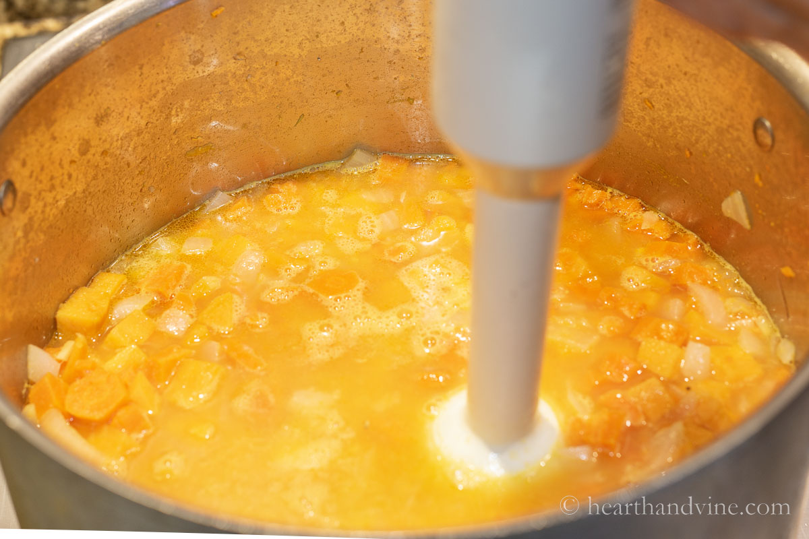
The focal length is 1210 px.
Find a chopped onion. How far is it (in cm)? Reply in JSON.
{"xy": [70, 437], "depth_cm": 38.2}
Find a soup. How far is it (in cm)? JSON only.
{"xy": [380, 340], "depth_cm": 42.2}
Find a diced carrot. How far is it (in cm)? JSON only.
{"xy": [96, 396], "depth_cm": 39.2}
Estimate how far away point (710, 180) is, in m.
0.449
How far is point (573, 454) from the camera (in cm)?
36.9
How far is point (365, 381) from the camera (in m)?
0.405
